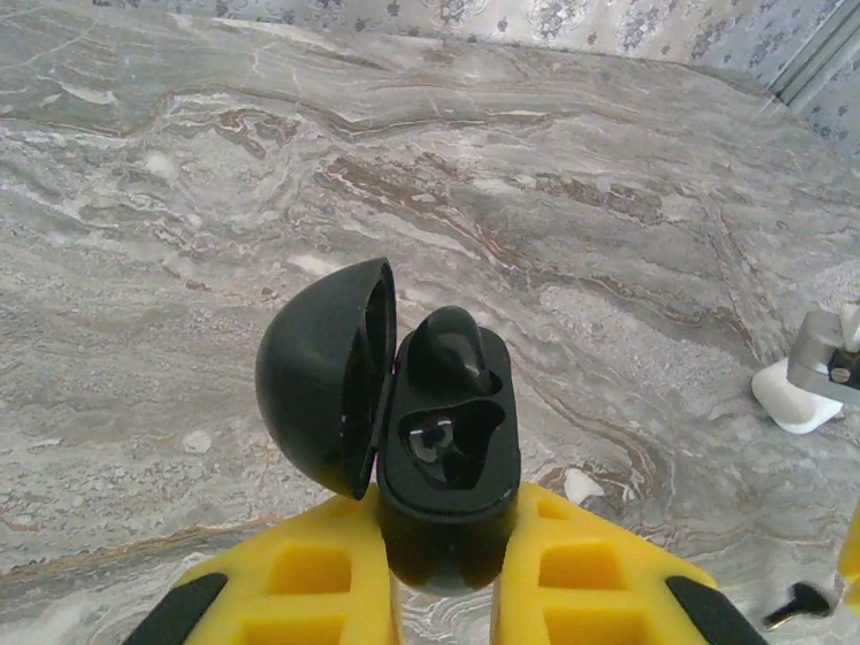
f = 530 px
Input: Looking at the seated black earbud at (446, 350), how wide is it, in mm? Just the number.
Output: 12
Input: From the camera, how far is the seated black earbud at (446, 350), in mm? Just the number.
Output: 85
